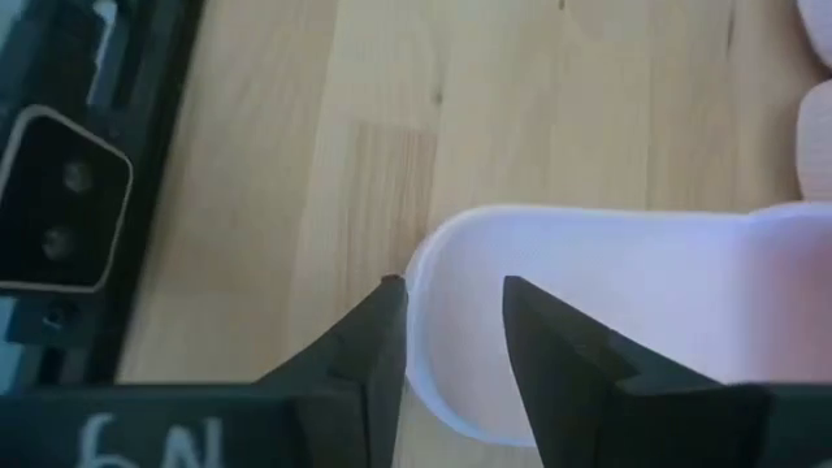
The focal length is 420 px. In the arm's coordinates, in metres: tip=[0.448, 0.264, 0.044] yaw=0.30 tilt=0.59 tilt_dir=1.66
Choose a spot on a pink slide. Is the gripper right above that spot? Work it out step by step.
Pink slide: pixel (436, 306)
Spot straight below the gripper: (436, 308)
Gap right in the image ≈ -0.001 m
Gap up in the image ≈ 0.001 m
Image right, in the arm's axes = (cos(yaw), sin(yaw)) = (cos(0.30), sin(0.30)) = (0.955, 0.296)
Image up, in the arm's axes = (-sin(yaw), cos(yaw)) = (-0.296, 0.955)
Move = gap right × image right + gap up × image up = -0.001 × (0.955, 0.296) + 0.001 × (-0.296, 0.955) = (-0.001, 0.001) m
Goal = tip + move = (0.448, 0.264) + (-0.001, 0.001) = (0.447, 0.265) m
Length of the move = √((-0.001)² + 0.001²) = 0.001 m
Lined up (within 0.02 m)? 0.001 < 0.02, so yes
